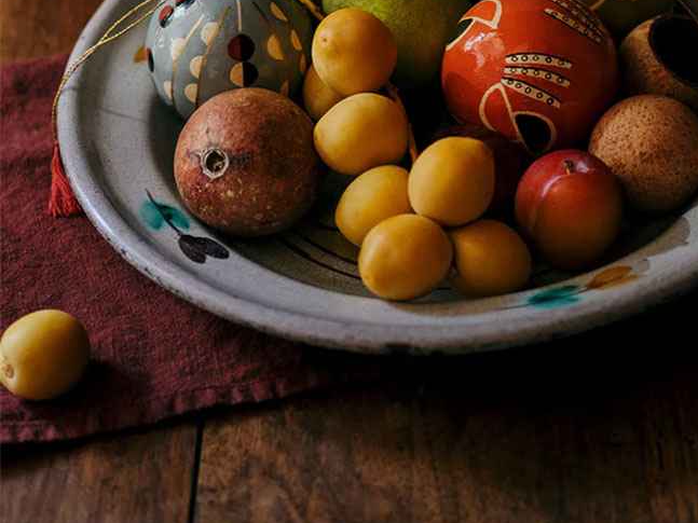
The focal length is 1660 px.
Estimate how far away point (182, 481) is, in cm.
60.7
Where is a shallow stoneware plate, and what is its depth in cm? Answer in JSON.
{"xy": [327, 266], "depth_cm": 66.3}
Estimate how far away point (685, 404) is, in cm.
62.4
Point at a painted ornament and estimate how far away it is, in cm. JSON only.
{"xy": [530, 67], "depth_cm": 67.7}
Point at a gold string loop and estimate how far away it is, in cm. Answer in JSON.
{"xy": [129, 27], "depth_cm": 73.4}
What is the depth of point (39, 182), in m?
0.723
